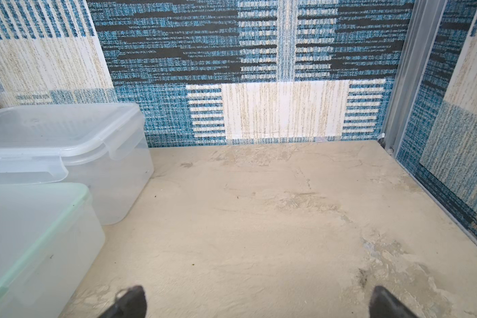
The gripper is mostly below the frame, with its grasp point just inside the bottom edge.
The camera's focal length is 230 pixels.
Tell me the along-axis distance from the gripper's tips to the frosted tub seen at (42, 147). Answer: 160 millimeters
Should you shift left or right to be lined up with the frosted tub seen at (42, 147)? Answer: Left
